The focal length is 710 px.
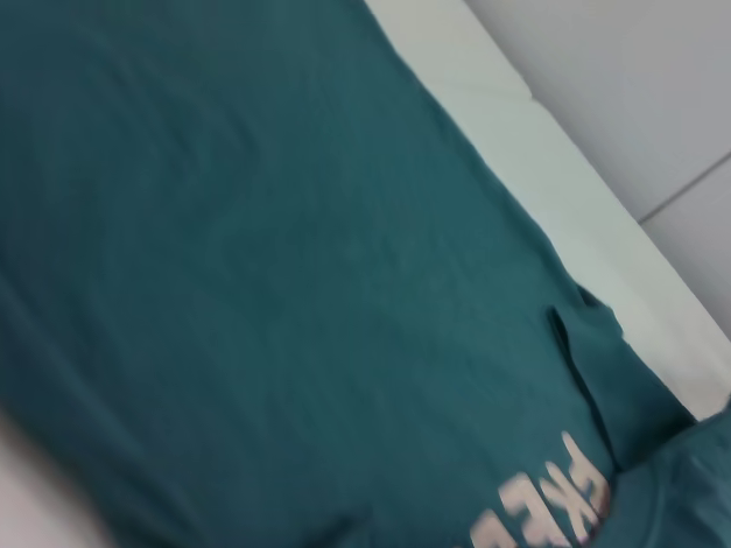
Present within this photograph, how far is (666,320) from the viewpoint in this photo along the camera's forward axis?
28.33 inches

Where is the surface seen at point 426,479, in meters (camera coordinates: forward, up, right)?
(0.338, -0.098, 0.029)

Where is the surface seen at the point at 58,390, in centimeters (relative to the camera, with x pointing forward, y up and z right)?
(24.4, -4.0, -10.5)

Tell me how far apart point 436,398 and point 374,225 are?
0.409 feet

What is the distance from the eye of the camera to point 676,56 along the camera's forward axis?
2.795 ft

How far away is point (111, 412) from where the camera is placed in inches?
9.89

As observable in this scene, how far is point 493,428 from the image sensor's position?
396 millimetres

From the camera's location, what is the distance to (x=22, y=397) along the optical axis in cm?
23.6

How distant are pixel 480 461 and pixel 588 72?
68.4cm

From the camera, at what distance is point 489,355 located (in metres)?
0.44

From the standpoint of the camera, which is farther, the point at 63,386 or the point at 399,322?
the point at 399,322

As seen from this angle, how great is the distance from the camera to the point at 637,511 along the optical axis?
42.9 centimetres

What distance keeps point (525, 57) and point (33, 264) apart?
82.1cm

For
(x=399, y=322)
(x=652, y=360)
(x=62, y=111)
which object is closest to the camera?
(x=62, y=111)

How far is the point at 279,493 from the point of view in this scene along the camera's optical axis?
278 mm

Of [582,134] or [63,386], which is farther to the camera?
[582,134]

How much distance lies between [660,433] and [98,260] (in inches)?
15.86

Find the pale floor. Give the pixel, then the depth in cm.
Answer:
(624,77), 88.9 cm
